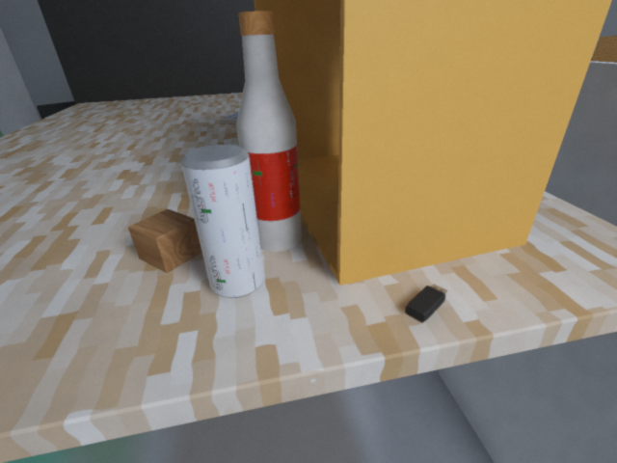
Looking through the camera, the plug at <426, 303> is about 287 millimeters away.
The camera is separated from the spot at pixel <225, 267> by 294 millimeters.
The photo places the spot at pixel <78, 378> at a depth of 247 millimeters.
Between the bottle at <269, 137> and the can at <225, 217>, the greater distance from the camera belongs to the bottle.
In camera coordinates, the spot at pixel <448, 369> has a depth of 1209 millimeters.
